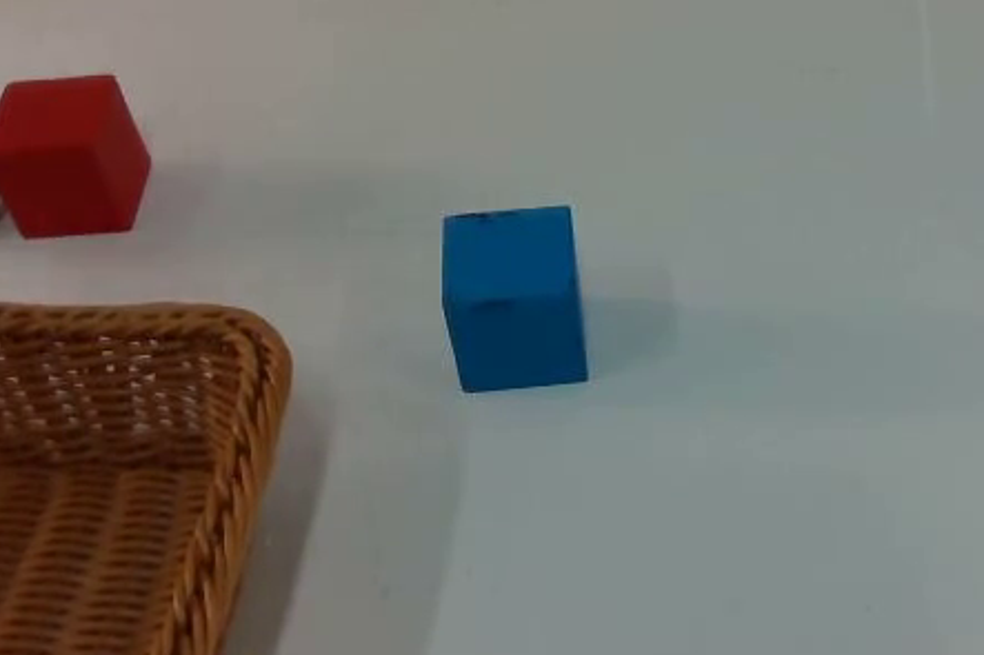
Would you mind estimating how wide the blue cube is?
Approx. 51 mm
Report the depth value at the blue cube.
Approx. 494 mm
